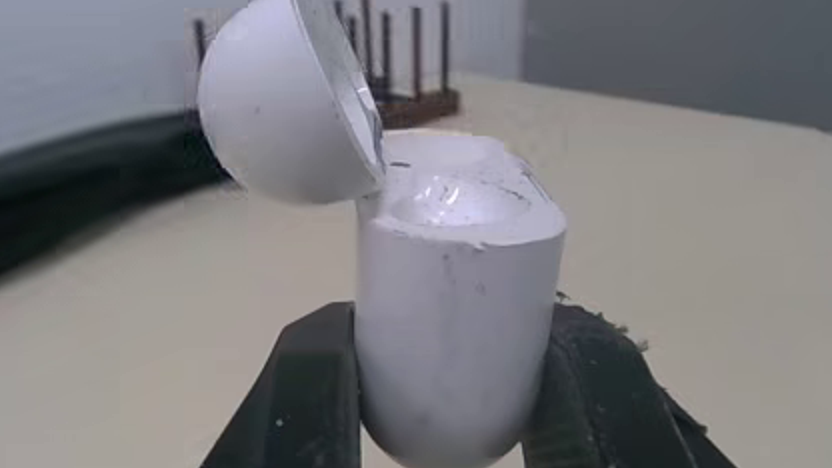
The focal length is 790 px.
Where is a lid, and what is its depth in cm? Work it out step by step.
Location: (289, 115)
Endpoints: (241, 10), (330, 201)
Span in pixels = sqrt((330 - 241)^2 + (201 - 10)^2) = 211 px
Actual span: about 2.0 cm
Depth = focal length * actual span / span in pixels = 790 * 2.0 / 211 = 7.5 cm
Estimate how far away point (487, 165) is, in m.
0.084
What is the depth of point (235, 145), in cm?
7.4
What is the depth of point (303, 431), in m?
0.068
